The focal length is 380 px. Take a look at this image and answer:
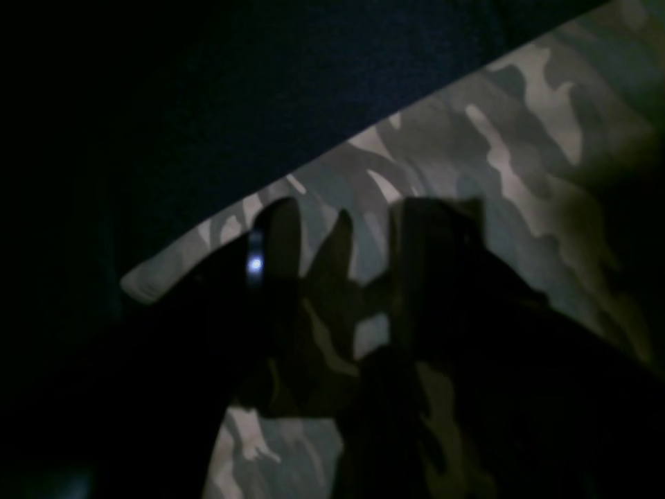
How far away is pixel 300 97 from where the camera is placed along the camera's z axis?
195 mm

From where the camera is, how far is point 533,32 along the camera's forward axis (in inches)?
5.45

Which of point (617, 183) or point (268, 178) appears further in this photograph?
point (268, 178)

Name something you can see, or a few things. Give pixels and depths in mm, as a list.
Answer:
- t-shirt [533, 159]: 134 mm

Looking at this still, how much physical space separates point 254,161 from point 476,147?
4.58 inches

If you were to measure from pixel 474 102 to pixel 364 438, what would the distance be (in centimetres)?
14.5

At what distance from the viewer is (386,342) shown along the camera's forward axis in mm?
157

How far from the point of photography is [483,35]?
0.489ft

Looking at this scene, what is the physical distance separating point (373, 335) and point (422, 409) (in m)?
0.035

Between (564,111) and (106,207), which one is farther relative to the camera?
(106,207)

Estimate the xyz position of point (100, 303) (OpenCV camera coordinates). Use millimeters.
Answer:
(-159, 37, 271)

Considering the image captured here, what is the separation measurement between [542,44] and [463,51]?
0.100 ft

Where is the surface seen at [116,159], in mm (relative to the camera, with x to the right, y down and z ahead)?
(-149, -62, 273)

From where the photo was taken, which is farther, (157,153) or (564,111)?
(157,153)

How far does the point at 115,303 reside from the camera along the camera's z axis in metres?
0.261

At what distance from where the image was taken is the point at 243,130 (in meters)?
0.213

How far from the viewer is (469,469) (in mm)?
132

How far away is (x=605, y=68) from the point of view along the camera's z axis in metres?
0.124
